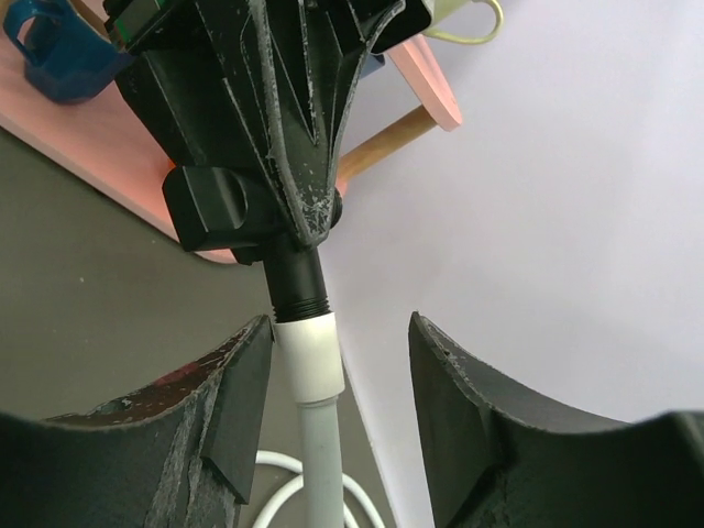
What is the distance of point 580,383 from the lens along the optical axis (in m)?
0.594

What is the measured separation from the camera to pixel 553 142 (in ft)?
2.106

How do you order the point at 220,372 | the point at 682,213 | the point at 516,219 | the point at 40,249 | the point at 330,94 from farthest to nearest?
the point at 516,219, the point at 682,213, the point at 40,249, the point at 330,94, the point at 220,372

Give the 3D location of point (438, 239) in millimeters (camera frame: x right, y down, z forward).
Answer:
(144, -47, 719)

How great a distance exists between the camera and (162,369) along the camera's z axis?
1.490 ft

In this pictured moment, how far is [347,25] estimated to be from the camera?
6.27 inches

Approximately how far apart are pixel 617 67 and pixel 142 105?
68.7cm

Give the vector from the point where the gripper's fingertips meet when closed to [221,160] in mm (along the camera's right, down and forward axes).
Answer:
(-43, -58, 4)

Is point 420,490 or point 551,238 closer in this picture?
point 551,238

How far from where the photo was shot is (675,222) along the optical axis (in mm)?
558

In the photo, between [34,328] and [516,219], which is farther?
[516,219]

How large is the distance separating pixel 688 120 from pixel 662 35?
0.419 ft

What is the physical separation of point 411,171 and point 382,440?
464 mm

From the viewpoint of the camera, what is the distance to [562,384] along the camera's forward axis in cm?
60.5

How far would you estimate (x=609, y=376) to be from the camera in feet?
1.895

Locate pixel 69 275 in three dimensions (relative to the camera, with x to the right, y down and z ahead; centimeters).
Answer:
(-27.4, 0.8, 41.5)

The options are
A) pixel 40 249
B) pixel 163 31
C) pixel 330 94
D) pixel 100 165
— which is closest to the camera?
pixel 163 31

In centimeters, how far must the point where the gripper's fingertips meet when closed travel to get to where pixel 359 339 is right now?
63.2

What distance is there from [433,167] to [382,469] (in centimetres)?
51.0

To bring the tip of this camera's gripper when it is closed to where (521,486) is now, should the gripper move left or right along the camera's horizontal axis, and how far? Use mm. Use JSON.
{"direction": "right", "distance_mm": 26}

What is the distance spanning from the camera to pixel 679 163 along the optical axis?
22.14 inches

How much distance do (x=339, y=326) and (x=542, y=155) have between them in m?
0.441

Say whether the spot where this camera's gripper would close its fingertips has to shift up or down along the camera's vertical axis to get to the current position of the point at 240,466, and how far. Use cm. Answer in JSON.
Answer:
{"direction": "down", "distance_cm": 3.0}

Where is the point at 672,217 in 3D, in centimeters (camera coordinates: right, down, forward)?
(42.2, -6.6, 56.0)

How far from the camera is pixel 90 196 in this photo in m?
0.471

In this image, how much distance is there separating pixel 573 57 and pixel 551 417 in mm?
731

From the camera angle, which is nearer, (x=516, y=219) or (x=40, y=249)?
(x=40, y=249)
